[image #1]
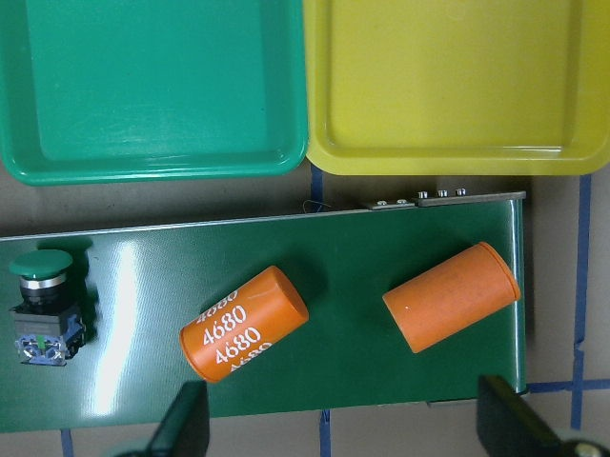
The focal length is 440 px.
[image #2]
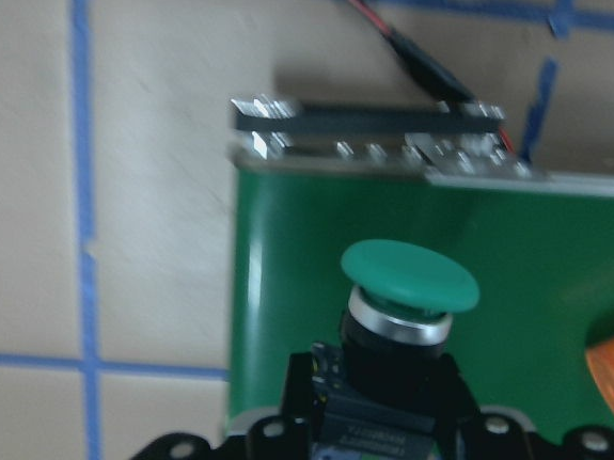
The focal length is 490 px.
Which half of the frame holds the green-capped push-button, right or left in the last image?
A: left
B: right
B
